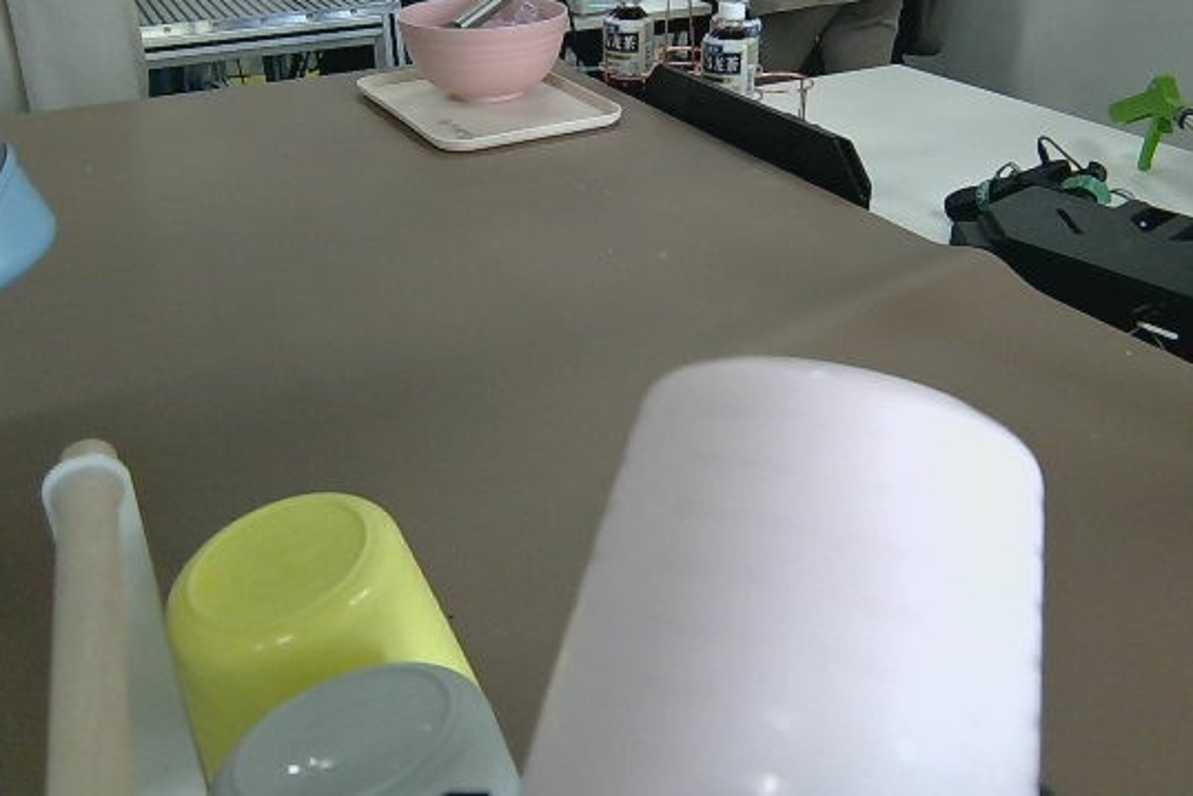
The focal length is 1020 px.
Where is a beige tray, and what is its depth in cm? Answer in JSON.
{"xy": [570, 116], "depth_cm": 112.9}
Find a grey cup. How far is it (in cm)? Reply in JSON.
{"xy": [371, 741], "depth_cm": 20.2}
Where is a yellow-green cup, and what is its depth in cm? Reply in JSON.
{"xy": [304, 608], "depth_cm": 23.7}
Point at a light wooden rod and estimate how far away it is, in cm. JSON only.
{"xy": [94, 641], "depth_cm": 21.2}
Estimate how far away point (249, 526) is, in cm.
26.4
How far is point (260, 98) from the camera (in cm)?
122.0
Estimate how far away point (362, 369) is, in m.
0.649
